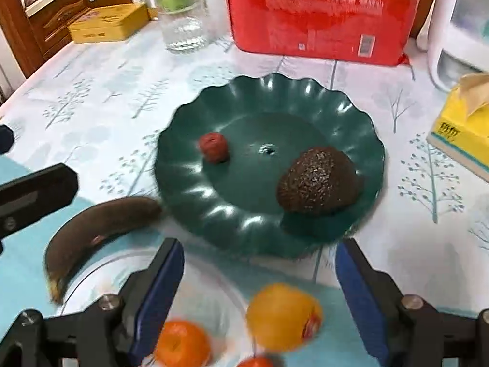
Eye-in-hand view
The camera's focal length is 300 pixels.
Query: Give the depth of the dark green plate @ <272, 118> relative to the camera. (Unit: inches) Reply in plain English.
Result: The estimated depth of the dark green plate @ <272, 118> from the camera is 13.9 in.
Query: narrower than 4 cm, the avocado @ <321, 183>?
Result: No
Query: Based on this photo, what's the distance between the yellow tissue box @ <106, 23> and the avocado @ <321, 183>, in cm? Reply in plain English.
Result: Straight-line distance, the yellow tissue box @ <106, 23> to the avocado @ <321, 183>: 56.0 cm.
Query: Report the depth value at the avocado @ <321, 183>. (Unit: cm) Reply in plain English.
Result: The camera is separated from the avocado @ <321, 183> by 23.8 cm.
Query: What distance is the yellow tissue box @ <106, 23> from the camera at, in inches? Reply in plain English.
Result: Relative to the camera, the yellow tissue box @ <106, 23> sits at a depth of 20.2 in.
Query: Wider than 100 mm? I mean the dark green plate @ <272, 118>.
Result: Yes
